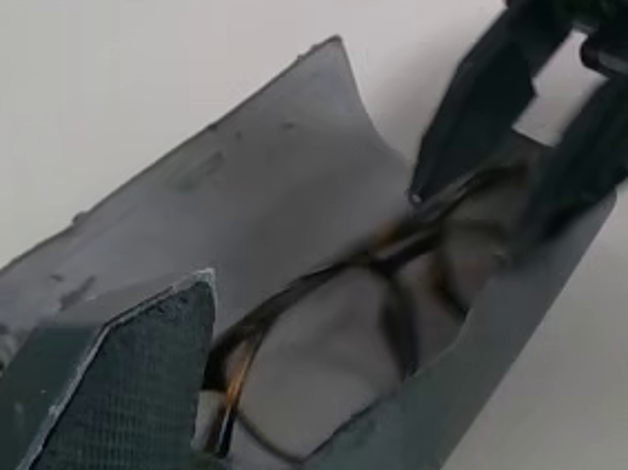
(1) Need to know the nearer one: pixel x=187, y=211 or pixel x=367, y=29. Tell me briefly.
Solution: Between pixel x=367, y=29 and pixel x=187, y=211, the nearer to the camera turns out to be pixel x=187, y=211.
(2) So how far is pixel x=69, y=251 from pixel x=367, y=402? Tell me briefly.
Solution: As the crow flies, pixel x=69, y=251 to pixel x=367, y=402 is 8.8 cm.
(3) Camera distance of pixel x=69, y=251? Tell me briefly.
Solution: In this image, the depth of pixel x=69, y=251 is roughly 24.3 cm.
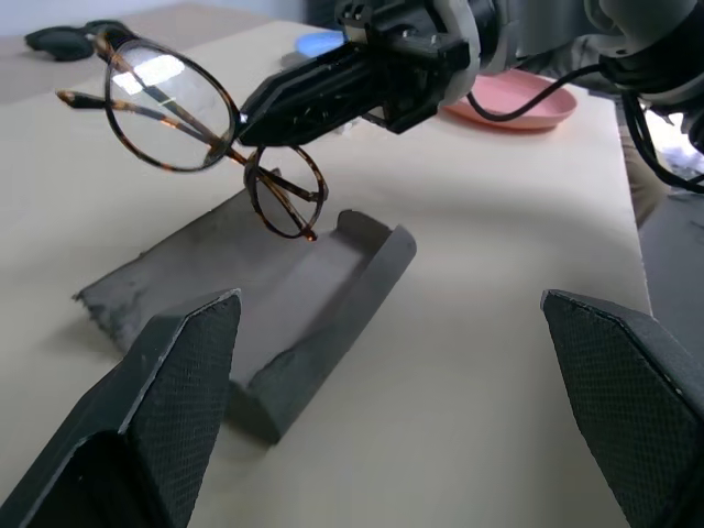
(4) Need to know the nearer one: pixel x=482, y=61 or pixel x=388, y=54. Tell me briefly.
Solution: Between pixel x=388, y=54 and pixel x=482, y=61, the nearer to the camera turns out to be pixel x=388, y=54.
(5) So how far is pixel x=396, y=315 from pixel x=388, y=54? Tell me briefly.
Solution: As the crow flies, pixel x=396, y=315 to pixel x=388, y=54 is 13.9 cm.
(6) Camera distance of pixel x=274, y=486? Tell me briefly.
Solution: In this image, the depth of pixel x=274, y=486 is roughly 17.2 cm.
